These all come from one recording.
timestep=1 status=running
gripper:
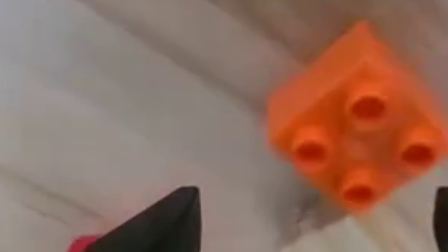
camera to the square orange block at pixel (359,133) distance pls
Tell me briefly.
That's 10.4 cm.
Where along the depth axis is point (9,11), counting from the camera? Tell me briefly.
I'd say 12.5 cm.
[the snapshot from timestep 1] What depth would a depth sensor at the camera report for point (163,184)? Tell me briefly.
The depth is 15.1 cm.
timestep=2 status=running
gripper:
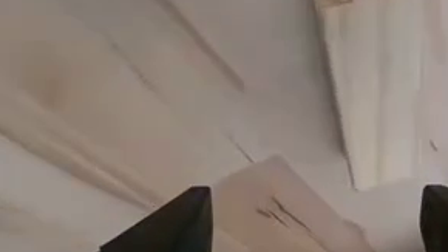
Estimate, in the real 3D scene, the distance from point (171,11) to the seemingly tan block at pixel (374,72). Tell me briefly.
roughly 5.6 cm
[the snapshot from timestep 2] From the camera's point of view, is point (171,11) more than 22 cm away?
No
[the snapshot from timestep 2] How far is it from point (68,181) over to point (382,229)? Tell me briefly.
Estimated: 12.9 cm.
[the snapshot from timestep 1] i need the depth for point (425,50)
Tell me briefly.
I'd estimate 11.6 cm.
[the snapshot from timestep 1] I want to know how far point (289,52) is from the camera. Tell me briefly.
Roughly 12.1 cm.
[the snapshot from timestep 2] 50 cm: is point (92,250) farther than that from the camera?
No
